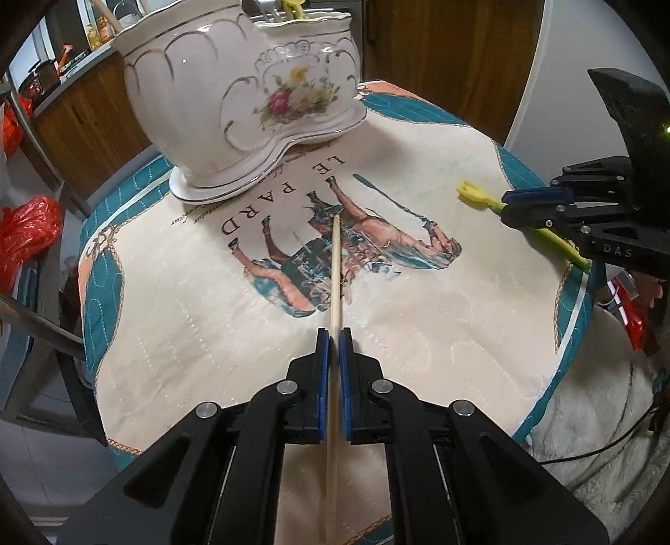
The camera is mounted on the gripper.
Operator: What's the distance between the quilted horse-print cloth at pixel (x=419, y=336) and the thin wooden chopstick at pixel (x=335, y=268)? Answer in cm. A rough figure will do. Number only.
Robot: 6
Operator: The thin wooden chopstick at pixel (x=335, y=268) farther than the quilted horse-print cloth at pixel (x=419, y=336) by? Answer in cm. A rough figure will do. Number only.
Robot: 2
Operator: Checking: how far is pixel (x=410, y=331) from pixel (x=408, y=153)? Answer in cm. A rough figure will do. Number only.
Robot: 16
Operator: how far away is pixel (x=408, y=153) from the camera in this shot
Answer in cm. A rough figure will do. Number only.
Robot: 20
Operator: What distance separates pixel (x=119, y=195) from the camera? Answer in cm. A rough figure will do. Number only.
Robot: 18
